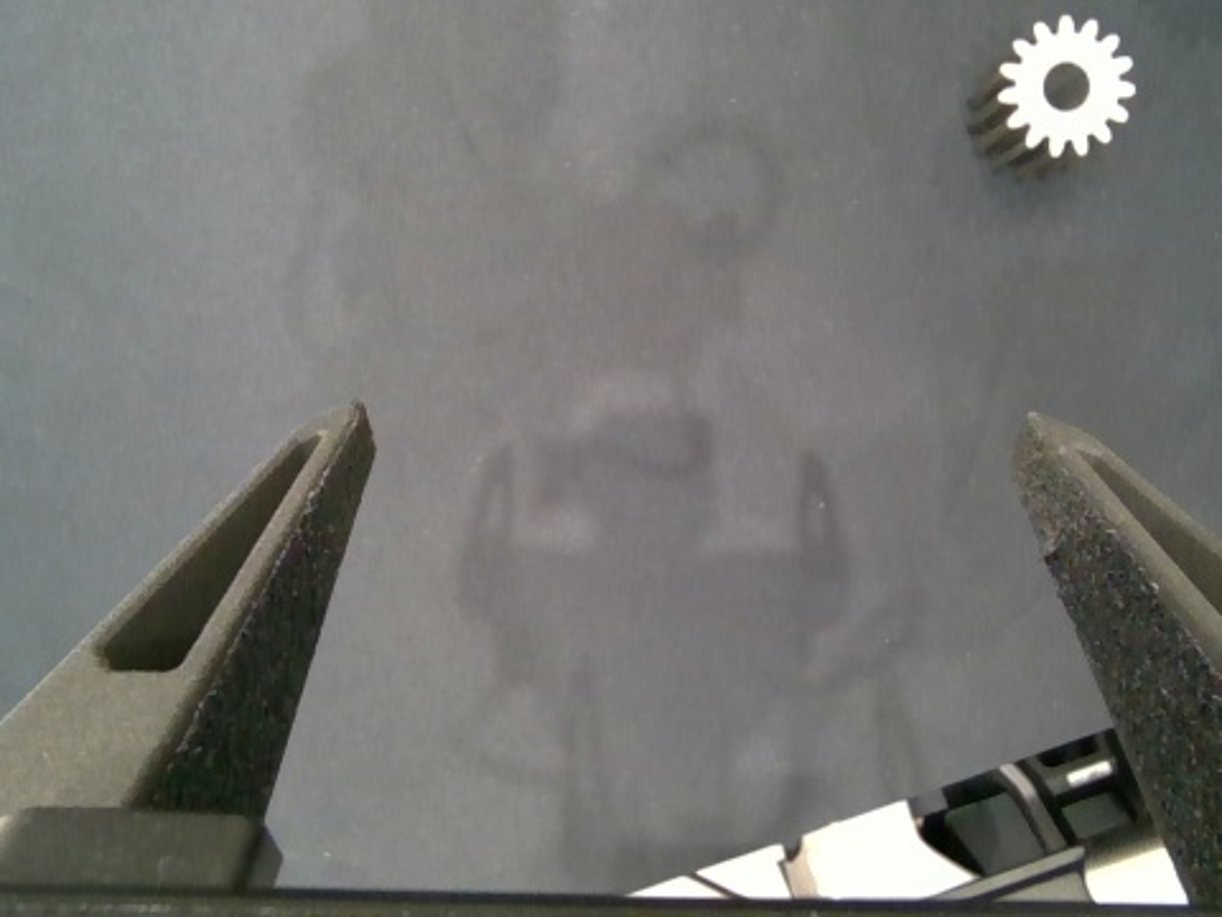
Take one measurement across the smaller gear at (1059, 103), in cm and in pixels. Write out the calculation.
True span ≈ 4.1 cm
Endpoints: (1006, 63), (1109, 142)
Span in the image = √((1109 − 1006)² + (142 − 63)²) = 130 px
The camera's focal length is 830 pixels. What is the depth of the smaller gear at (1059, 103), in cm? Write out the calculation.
Distance from the camera = focal length × true span / span in the image = 830 × 4.1 / 130 = 26.2 cm
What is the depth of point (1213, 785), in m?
0.080
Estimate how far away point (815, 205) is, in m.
0.283
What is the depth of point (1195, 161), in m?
0.283
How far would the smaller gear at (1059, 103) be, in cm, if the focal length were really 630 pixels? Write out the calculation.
Distance from the camera = focal length × true span / span in the image = 630 × 4.1 / 130 = 19.9 cm
